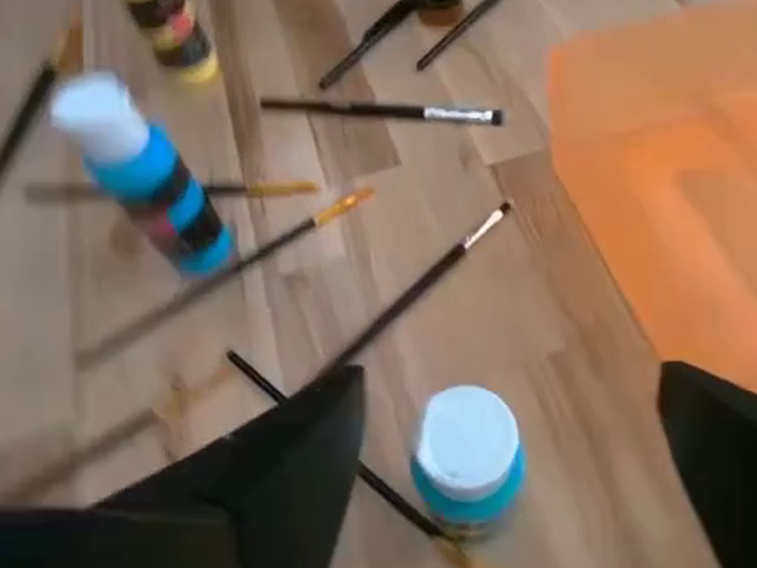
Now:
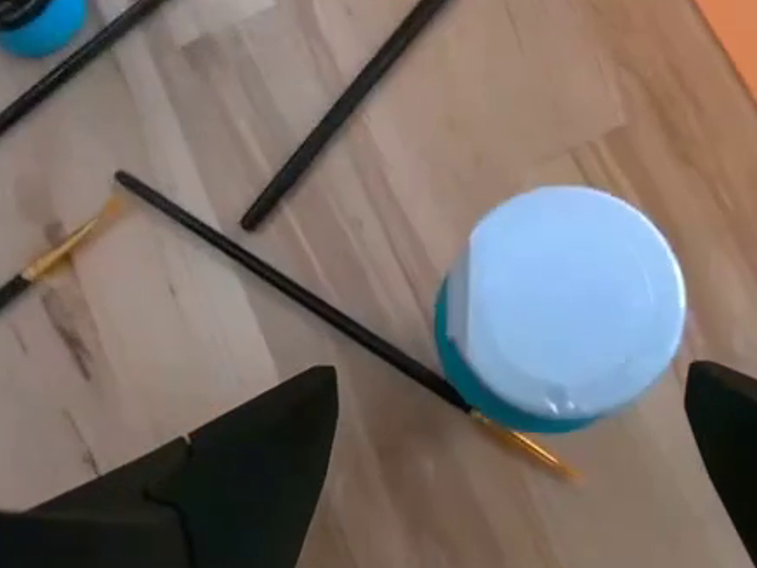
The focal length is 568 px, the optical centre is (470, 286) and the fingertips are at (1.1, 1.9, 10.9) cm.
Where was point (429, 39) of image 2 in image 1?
[441, 285]
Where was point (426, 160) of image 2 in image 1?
[428, 362]
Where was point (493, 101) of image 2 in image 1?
[477, 328]
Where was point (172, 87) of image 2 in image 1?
[272, 298]
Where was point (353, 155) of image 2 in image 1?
[380, 355]
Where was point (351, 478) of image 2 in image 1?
out of view
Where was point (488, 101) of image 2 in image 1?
[474, 328]
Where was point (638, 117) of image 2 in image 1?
[573, 347]
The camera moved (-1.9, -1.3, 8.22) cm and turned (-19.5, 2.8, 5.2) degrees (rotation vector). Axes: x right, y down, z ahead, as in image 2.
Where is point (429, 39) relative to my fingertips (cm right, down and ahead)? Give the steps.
Match in image 1: (441, 285)
Lens distortion: small
Corrected for the turn = (441, 285) rotated by (19.5, -2.8, -5.2) degrees = (401, 88)
Disparity in y = 88 - 39 = 49 px
Pixels from centre = 88 - 286 = -198 px
Depth = (focal length * move down - pixels from centre * move ahead) / disparity = (568 * (-1.3) - (-198) * 8.22) / 49 = (-738.4 - (-1627.56)) / 49 = 889.16 / 49 = 18.1 cm
Right of the camera = (x - centre x) * depth / focal length = (429 - 470) * 18.1 / 568 = -1.3 cm
Down from the camera = (y - centre y) * depth / focal length = (39 - 286) * 18.1 / 568 = -7.9 cm
From the fingertips = (right, down, depth) - fingertips = (-1.3, -7.9, 18.1) - (1.1, 1.9, 10.9) = (-2.4, -9.8, 7.2) cm
Between the fingers? no
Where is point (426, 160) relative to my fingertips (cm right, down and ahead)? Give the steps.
Match in image 1: (428, 362)
Lens distortion: small
Corrected for the turn = (428, 362) rotated by (19.5, -2.8, -5.2) degrees = (397, 172)
Disparity in x = 397 - 426 = -29 px
Pixels from centre = 397 - 470 = -73 px
Depth = (focal length * move right - pixels from centre * move ahead) / disparity = (568 * (-1.9) - (-73) * 8.22) / (-29) = (-1079.2 - (-600.06)) / (-29) = -479.14 / (-29) = 16.5 cm
Right of the camera = (x - centre x) * depth / focal length = (426 - 470) * 16.5 / 568 = -1.3 cm
Down from the camera = (y - centre y) * depth / focal length = (160 - 286) * 16.5 / 568 = -3.7 cm
From the fingertips = (right, down, depth) - fingertips = (-1.3, -3.7, 16.5) - (1.1, 1.9, 10.9) = (-2.4, -5.6, 5.6) cm
Between the fingers? no
